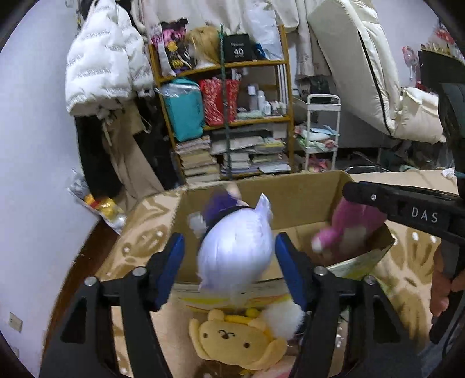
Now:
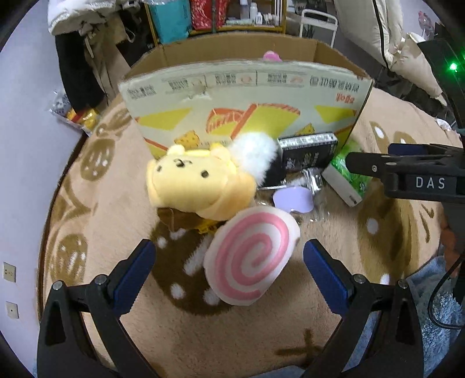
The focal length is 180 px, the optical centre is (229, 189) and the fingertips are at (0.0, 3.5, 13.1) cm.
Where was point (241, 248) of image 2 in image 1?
out of view
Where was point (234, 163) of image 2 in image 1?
[269, 333]
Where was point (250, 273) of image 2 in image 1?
out of view
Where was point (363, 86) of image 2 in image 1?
[385, 251]
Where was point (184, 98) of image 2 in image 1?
[227, 294]
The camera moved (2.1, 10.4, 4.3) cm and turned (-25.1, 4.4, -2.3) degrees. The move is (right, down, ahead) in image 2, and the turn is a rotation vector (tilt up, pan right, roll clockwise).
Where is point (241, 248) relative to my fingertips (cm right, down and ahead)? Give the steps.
Same point in image 1: out of view, so can't triangulate
Depth by eye ~ 11.7 cm
Right of the camera ~ 0.8 cm
Down from the camera ~ 4.0 cm
Offset = (right, down, depth) - fingertips = (0.8, 4.0, 11.7) - (0.0, 3.5, 13.1) = (0.8, 0.5, -1.4) cm
Between the fingers? yes
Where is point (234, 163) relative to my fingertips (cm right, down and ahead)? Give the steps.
Same point in image 1: (269, 333)
Lens distortion: too large to triangulate
Depth by eye ~ 15.7 cm
Right of the camera = (x - centre x) * depth / focal length = (234 - 229) * 15.7 / 180 = 0.4 cm
Down from the camera = (y - centre y) * depth / focal length = (163 - 189) * 15.7 / 180 = -2.3 cm
Offset = (right, down, depth) - fingertips = (0.4, -2.3, 15.7) - (0.0, 3.5, 13.1) = (0.4, -5.8, 2.6) cm
Between the fingers? no
